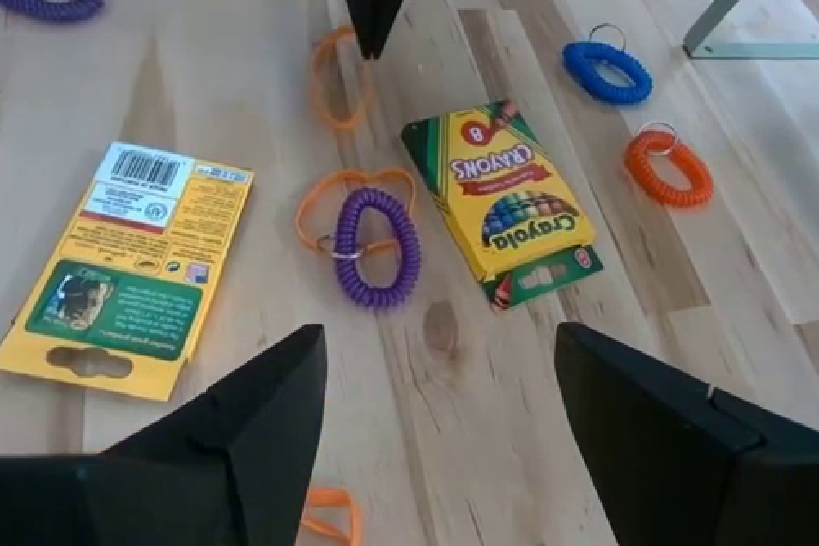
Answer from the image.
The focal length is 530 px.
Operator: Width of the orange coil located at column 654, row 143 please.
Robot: It measures about 5.5 centimetres.
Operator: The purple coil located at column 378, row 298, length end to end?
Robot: Roughly 5.8 centimetres.
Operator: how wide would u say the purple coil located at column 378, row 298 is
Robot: Looks like 4.0 centimetres.
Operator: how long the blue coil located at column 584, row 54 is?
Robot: It measures roughly 6.2 centimetres.
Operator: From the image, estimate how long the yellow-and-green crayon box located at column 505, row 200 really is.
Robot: Roughly 11.2 centimetres at its longest.
